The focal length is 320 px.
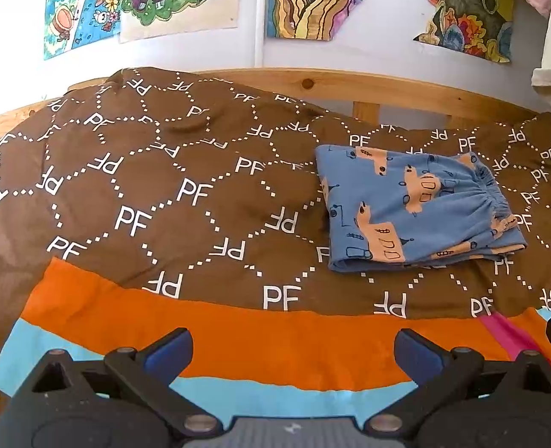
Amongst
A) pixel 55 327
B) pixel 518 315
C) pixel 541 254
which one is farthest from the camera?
pixel 541 254

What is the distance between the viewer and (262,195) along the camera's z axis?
337 mm

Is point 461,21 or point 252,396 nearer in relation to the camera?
point 252,396

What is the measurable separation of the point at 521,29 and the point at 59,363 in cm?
87.6

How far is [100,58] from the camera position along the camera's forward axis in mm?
560

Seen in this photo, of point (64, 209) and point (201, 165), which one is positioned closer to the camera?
point (64, 209)

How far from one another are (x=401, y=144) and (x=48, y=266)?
0.510 m

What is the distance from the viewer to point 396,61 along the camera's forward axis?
53.7cm

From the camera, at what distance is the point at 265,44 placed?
0.547 meters

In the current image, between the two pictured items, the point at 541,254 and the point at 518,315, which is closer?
the point at 518,315

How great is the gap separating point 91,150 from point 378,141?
0.410 metres

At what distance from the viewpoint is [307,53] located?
549 millimetres

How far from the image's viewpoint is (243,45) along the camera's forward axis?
1.803ft

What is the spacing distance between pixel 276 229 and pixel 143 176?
0.151 meters

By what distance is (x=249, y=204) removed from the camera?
1.084 feet

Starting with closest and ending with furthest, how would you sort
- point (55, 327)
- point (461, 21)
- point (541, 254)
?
point (55, 327) < point (541, 254) < point (461, 21)

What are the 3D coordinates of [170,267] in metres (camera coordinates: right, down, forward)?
(-0.095, 0.037, 0.272)

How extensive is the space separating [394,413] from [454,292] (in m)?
0.253

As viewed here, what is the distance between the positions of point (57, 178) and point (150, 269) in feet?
0.448

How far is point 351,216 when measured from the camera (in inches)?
11.31

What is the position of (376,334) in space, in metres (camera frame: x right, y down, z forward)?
(0.083, 0.090, 0.241)

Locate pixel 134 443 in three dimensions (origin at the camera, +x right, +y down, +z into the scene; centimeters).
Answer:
(-2.9, 4.2, 4.6)

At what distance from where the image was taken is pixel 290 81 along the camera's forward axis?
1.696ft
